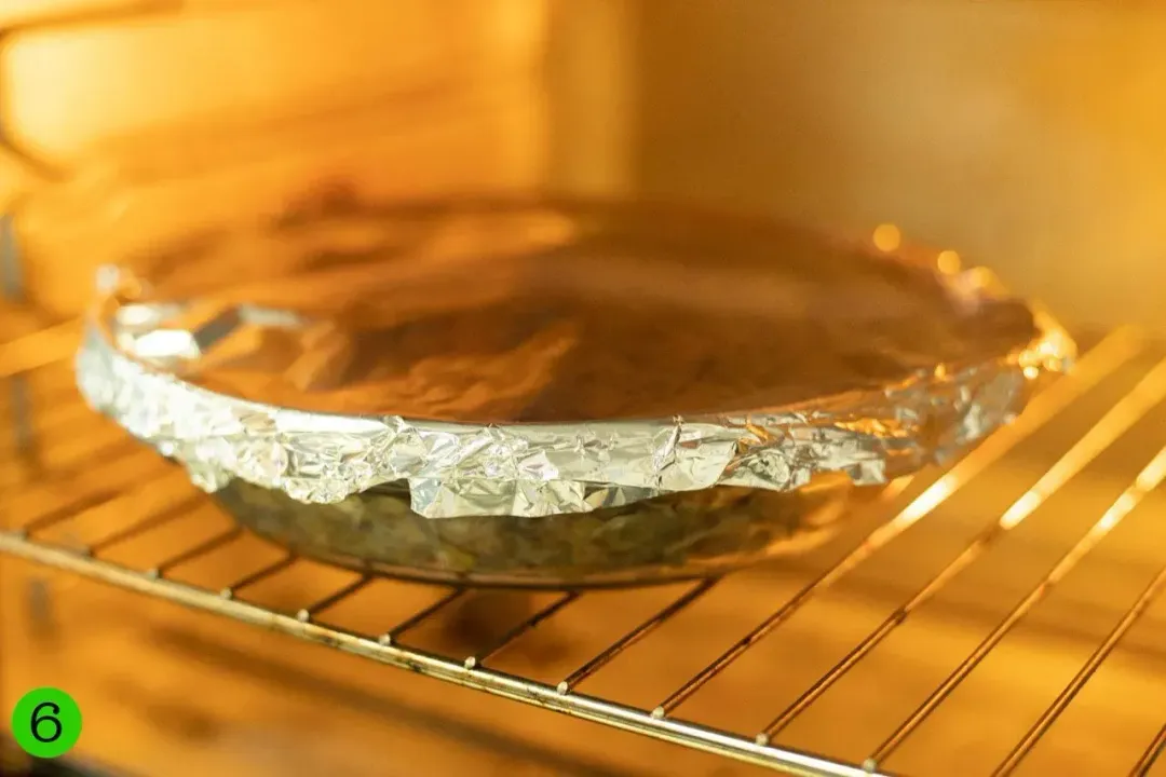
Input: Determine the length of the aluminum foil at column 525, row 455.
Output: approx. 22.8 cm
Input: Looking at this picture, how long is the glass pie dish at column 553, row 385?
Output: approx. 25.7 cm
